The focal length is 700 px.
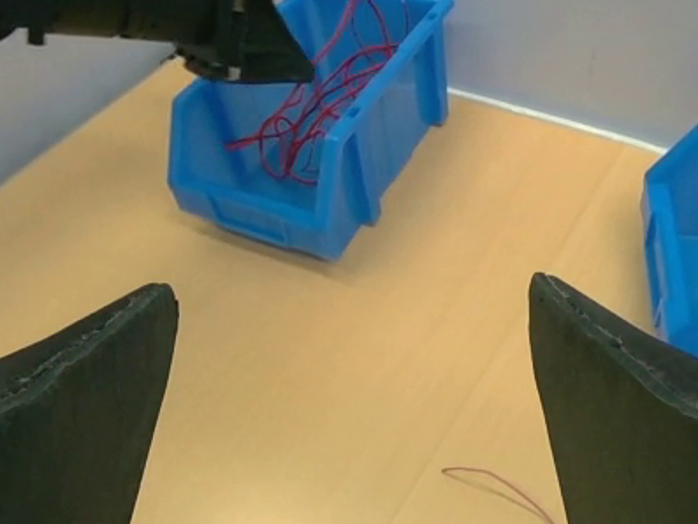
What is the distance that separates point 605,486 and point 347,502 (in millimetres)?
336

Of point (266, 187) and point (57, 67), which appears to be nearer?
point (266, 187)

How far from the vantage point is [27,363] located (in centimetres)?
10.1

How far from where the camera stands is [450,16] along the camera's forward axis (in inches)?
24.14

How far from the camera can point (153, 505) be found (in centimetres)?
44.0

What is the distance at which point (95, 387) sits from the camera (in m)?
0.11

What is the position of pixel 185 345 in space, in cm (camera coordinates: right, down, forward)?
(-11.9, 6.0, 51.7)

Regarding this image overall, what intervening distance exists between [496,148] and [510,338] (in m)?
0.20

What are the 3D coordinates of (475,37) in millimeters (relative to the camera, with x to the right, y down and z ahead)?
(115, -203, 612)

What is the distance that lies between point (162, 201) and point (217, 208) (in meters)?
0.11

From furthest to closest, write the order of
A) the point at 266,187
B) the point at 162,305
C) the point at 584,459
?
the point at 266,187 → the point at 162,305 → the point at 584,459

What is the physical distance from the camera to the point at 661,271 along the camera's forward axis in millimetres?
427

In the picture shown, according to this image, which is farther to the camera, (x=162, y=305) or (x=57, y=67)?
(x=57, y=67)

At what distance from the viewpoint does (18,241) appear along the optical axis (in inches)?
24.73

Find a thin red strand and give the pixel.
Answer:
(523, 496)

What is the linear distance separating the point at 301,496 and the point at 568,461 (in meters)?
0.33

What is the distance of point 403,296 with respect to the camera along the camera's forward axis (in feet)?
1.68

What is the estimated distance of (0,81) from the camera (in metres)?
0.70
